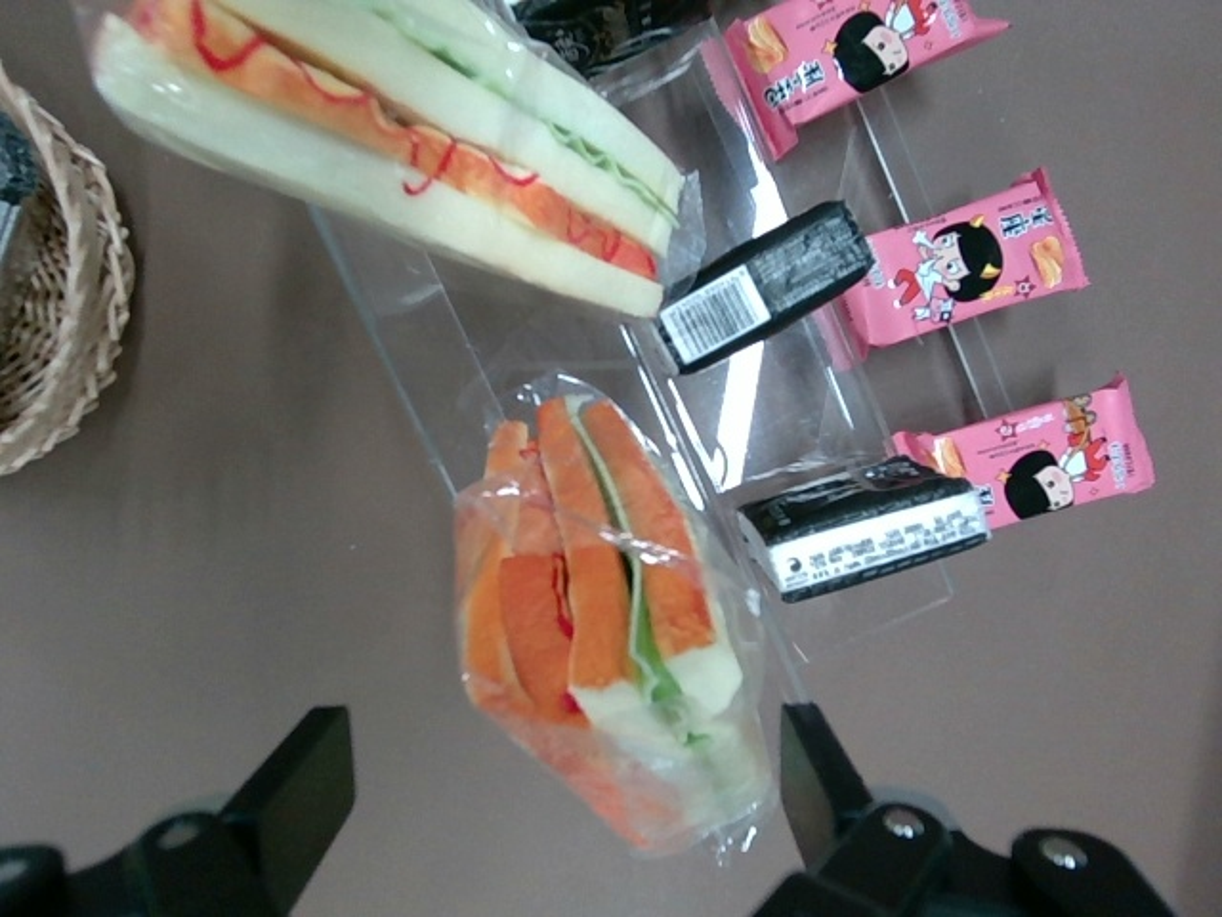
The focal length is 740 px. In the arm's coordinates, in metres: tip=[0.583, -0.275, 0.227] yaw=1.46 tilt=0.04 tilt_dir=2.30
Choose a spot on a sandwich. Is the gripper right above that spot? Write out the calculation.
Sandwich: at (600, 658)
Spot straight below the gripper: (573, 712)
Offset right in the picture ≈ 0.006 m
Offset up in the picture ≈ 0.019 m
Picture right, in the arm's axes = (cos(yaw), sin(yaw)) = (cos(1.46), sin(1.46)) = (0.111, 0.994)
Picture up, in the arm's axes = (-sin(yaw), cos(yaw)) = (-0.994, 0.111)
Move = offset right × picture right + offset up × picture up = 0.006 × (0.111, 0.994) + 0.019 × (-0.994, 0.111) = (-0.018, 0.008) m
Goal = tip + move = (0.583, -0.275) + (-0.018, 0.008) = (0.565, -0.267) m
Distance to move = √((-0.018)² + 0.008²) = 0.01970 m
Lined up (within 0.02 m)? 0.01970 < 0.02, so yes
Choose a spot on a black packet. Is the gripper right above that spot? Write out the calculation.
Black packet: at (846, 530)
Spot straight below the gripper: (573, 712)
Offset right in the picture ≈ 0.088 m
Offset up in the picture ≈ 0.019 m
Picture right, in the arm's axes = (cos(yaw), sin(yaw)) = (cos(1.46), sin(1.46)) = (0.111, 0.994)
Picture up, in the arm's axes = (-sin(yaw), cos(yaw)) = (-0.994, 0.111)
Move = offset right × picture right + offset up × picture up = 0.088 × (0.111, 0.994) + 0.019 × (-0.994, 0.111) = (-0.009, 0.090) m
Goal = tip + move = (0.583, -0.275) + (-0.009, 0.090) = (0.574, -0.185) m
Distance to move = √((-0.009)² + 0.090²) = 0.090 m
Lined up (within 0.02 m)? 0.090 ≥ 0.02, so no
